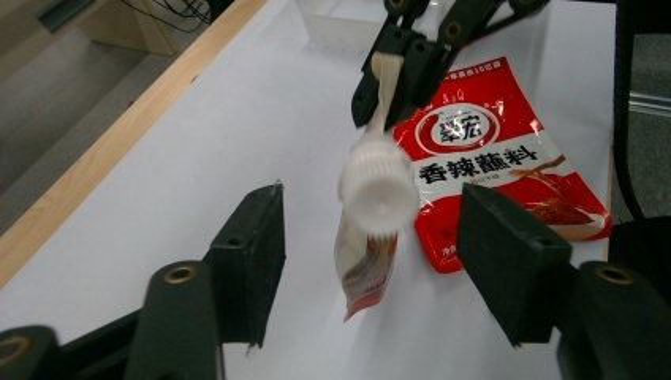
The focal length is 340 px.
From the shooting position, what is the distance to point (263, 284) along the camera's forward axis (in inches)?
3.22

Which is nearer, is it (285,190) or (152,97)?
(285,190)

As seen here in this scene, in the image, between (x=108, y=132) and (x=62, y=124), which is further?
(x=62, y=124)

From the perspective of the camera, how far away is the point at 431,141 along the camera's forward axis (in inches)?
14.02

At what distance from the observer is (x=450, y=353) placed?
9.83 inches

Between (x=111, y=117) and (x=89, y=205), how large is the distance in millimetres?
1260

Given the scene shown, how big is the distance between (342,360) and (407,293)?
0.236ft

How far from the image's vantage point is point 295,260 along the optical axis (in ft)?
1.01

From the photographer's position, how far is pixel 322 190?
0.34m

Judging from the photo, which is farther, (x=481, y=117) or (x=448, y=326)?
(x=481, y=117)

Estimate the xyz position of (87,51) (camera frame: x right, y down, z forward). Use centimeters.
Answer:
(-124.0, -69.3, 170.8)

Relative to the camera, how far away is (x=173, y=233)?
34.1 centimetres

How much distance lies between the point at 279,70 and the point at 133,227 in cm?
26.1

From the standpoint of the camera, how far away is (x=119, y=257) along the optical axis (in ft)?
1.10

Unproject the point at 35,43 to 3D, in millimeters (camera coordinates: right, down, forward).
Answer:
(-997, -486, 1137)

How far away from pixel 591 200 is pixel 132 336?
1.083ft

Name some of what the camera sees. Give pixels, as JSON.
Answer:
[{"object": "white screw cap", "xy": [380, 186]}]

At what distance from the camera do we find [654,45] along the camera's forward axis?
124.9 centimetres
